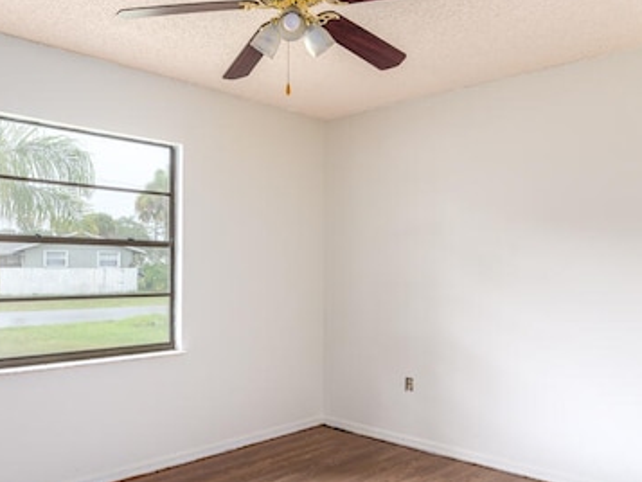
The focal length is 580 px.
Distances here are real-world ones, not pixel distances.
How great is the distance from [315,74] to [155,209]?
133cm

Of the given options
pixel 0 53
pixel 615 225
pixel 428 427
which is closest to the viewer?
pixel 0 53

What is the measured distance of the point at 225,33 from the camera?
9.95 ft

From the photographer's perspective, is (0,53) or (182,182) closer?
(0,53)

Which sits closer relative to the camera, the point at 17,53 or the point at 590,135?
the point at 17,53

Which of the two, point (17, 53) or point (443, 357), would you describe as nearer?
point (17, 53)

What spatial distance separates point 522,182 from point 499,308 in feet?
2.67

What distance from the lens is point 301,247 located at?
15.4 ft

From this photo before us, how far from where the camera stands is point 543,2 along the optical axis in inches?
114

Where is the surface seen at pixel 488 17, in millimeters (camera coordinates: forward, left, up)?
(3027, -789, 1085)

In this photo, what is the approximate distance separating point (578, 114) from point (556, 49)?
1.41 feet

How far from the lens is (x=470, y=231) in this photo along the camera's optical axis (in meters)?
4.12

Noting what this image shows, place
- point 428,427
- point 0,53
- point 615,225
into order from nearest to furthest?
point 0,53 → point 615,225 → point 428,427

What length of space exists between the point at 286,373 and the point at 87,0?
298 cm

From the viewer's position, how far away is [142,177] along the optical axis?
363 centimetres

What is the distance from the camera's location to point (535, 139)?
3887 millimetres

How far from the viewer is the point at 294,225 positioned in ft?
15.2

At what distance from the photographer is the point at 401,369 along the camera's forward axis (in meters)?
4.39

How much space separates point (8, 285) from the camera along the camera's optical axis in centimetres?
293

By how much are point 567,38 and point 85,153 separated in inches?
108

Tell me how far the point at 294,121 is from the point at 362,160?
0.62 m

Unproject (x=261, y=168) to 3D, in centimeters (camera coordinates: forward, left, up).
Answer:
(434, 46, 54)

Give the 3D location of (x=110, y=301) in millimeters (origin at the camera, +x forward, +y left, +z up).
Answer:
(3405, 1290, -369)
